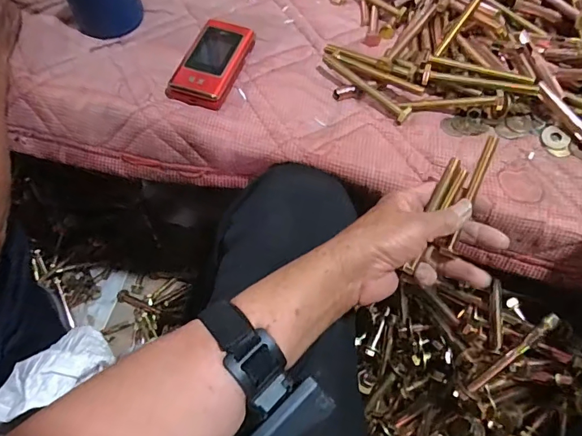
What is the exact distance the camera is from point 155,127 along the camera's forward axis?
441mm

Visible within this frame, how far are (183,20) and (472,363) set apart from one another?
0.479 meters

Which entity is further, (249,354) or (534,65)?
(534,65)

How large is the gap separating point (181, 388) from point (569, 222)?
34.5 cm

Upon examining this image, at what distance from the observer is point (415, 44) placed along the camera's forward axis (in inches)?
18.95

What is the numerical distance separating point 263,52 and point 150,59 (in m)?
0.121

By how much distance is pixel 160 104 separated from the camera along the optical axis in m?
0.443

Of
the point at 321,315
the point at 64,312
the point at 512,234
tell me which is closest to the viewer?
the point at 321,315

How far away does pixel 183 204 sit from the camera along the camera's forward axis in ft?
2.966

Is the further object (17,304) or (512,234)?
(17,304)

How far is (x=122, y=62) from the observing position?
0.468 meters

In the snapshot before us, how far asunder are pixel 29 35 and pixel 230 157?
0.905 feet

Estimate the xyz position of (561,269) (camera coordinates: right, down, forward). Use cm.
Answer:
(25.3, 4.8, 40.9)

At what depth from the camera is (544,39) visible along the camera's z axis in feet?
1.471

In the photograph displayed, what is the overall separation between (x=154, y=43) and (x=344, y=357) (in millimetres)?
389

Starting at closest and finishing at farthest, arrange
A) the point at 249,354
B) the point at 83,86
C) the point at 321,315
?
1. the point at 249,354
2. the point at 321,315
3. the point at 83,86

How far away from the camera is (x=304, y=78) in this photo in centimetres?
46.0

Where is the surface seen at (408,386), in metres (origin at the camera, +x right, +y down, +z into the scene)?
(0.131, 0.186, 0.485)

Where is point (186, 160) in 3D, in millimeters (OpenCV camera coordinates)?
(-110, -61, 460)

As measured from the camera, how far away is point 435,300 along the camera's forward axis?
18.62 inches

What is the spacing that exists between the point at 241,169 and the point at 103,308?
543mm

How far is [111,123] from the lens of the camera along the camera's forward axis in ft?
1.493
